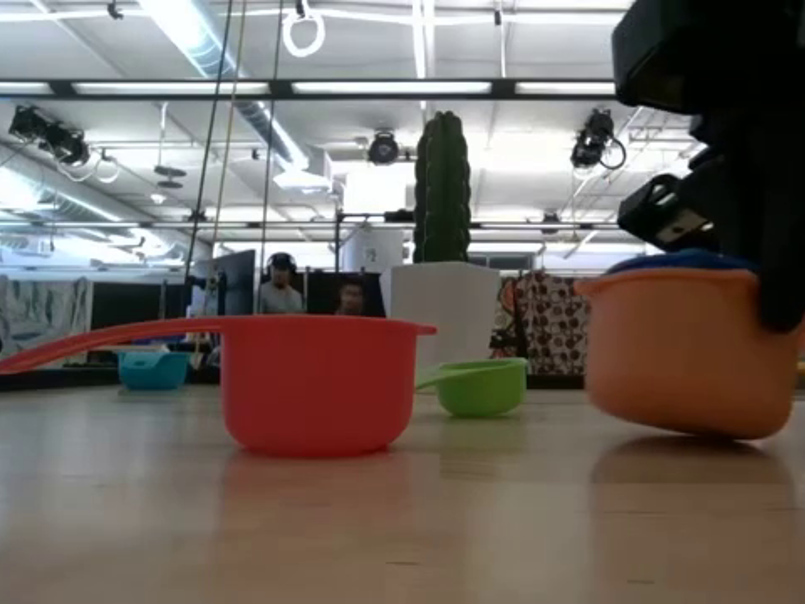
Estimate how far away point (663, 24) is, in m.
0.204
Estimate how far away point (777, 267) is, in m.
0.193
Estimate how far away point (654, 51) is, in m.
0.207
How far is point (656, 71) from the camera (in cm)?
22.1
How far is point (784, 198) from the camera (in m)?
0.197
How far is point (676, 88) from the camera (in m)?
0.230
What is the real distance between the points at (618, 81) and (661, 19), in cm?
3.1
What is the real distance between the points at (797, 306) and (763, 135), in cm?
6.4
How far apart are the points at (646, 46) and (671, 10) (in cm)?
1.4
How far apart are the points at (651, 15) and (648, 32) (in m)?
0.006
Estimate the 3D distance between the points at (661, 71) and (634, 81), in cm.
1.1
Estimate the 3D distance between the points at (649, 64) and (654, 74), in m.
0.007
